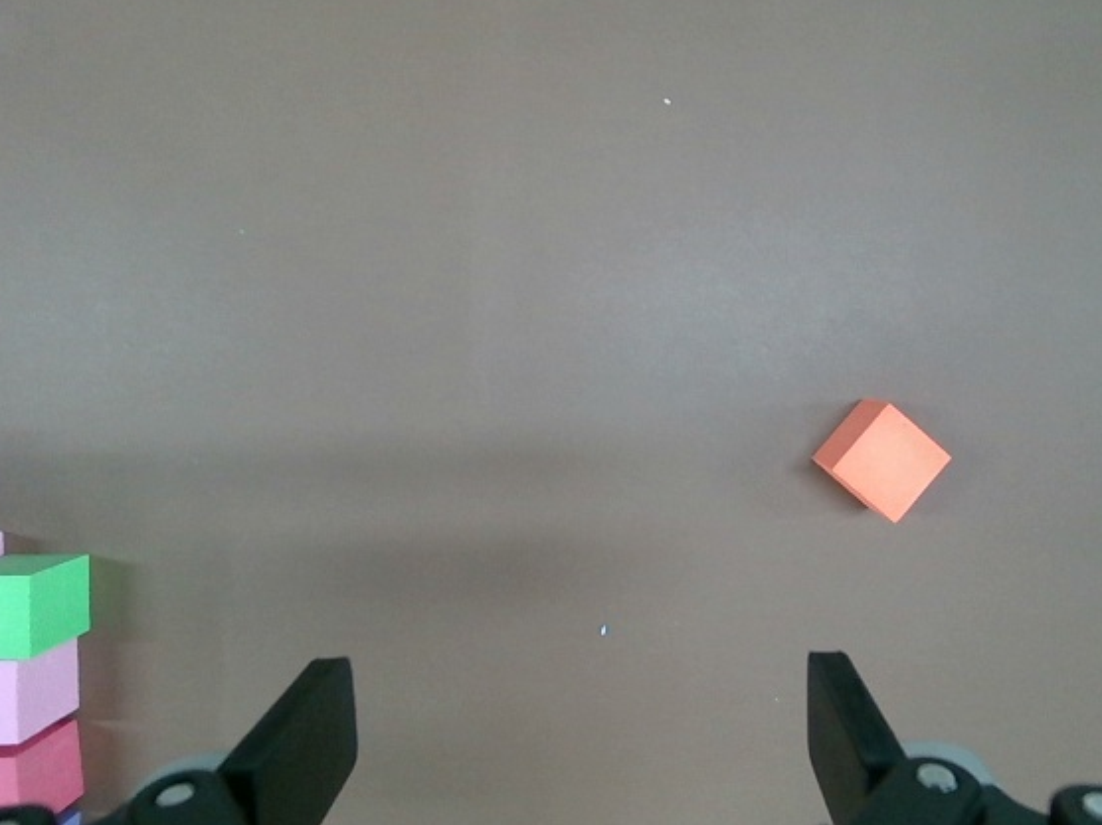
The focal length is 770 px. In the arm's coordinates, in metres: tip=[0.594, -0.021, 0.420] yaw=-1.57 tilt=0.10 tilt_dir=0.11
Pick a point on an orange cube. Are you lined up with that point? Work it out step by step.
Orange cube: pixel (883, 459)
Spot straight below the gripper: (619, 459)
Gap right in the image ≈ 0.183 m
Gap up in the image ≈ 0.003 m
Image right, in the arm's axes = (cos(yaw), sin(yaw)) = (cos(-1.57), sin(-1.57)) = (0.001, -1.000)
Image up, in the arm's axes = (-sin(yaw), cos(yaw)) = (1.000, 0.001)
Move = gap right × image right + gap up × image up = 0.183 × (0.001, -1.000) + 0.003 × (1.000, 0.001) = (0.003, -0.183) m
Target = tip + move = (0.594, -0.021) + (0.003, -0.183) = (0.597, -0.204) m
Length of the move = √(0.003² + (-0.183)²) = 0.183 m
Lined up (within 0.02 m)? 0.183 ≥ 0.02, so no
